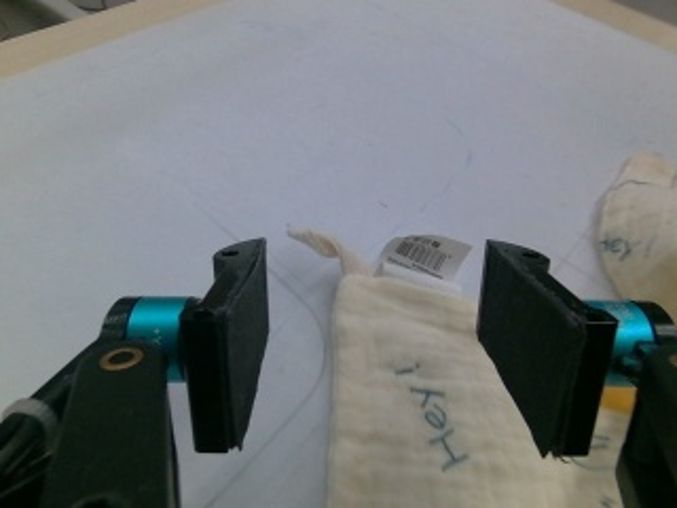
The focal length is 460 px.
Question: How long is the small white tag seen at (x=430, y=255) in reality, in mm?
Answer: 29 millimetres.

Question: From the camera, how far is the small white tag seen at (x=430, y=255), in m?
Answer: 0.182 metres.

